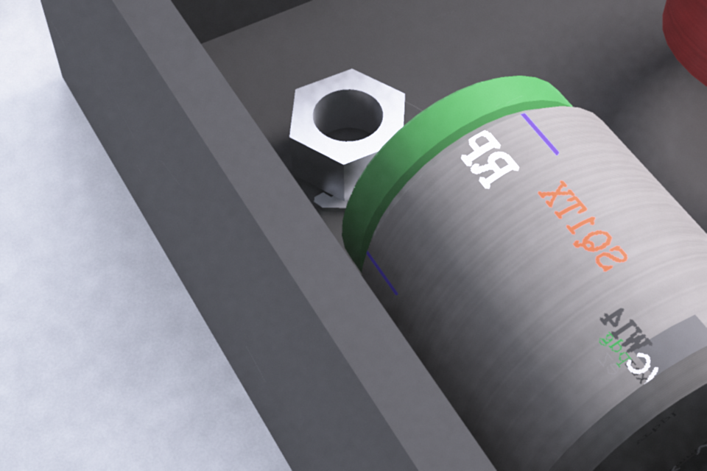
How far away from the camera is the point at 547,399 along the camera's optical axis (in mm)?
297

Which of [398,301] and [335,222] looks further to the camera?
[335,222]

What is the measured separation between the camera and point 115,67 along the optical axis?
0.356 metres

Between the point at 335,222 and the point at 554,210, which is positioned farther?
the point at 335,222

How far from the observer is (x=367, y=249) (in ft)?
1.163

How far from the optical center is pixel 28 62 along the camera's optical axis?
0.474 meters

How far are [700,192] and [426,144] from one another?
138mm

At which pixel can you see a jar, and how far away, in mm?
(540,280), 305 mm

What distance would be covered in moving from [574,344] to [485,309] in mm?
26

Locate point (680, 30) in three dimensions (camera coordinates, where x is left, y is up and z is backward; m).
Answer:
(-0.109, 0.068, -0.405)

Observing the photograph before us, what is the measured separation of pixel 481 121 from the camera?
1.107ft

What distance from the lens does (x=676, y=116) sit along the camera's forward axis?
45.0 centimetres

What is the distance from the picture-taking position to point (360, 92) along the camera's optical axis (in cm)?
42.9

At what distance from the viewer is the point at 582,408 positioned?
0.290 m

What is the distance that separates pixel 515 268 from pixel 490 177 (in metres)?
0.027

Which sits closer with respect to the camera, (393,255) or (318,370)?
(318,370)

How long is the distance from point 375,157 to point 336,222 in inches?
3.15

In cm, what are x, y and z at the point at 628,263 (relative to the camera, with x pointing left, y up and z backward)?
(-6.8, -0.7, -30.3)
